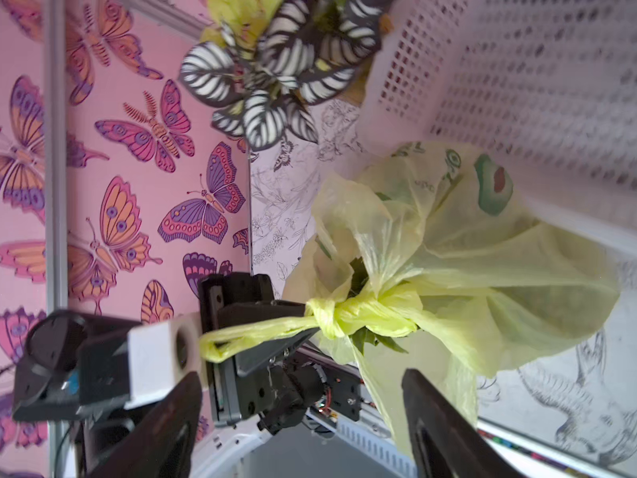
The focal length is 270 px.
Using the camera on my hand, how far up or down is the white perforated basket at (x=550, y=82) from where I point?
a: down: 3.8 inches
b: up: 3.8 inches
b: up: 3.8 inches
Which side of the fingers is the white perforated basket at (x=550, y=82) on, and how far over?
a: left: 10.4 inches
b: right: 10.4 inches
b: right: 10.4 inches
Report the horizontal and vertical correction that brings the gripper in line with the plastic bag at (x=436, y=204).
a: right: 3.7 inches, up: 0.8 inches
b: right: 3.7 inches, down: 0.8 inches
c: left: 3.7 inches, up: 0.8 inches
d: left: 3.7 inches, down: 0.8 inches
a: right: 3.7 inches, up: 0.8 inches
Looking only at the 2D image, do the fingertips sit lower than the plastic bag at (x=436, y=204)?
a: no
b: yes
b: yes
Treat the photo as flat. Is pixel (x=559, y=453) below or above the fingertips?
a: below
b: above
a: below
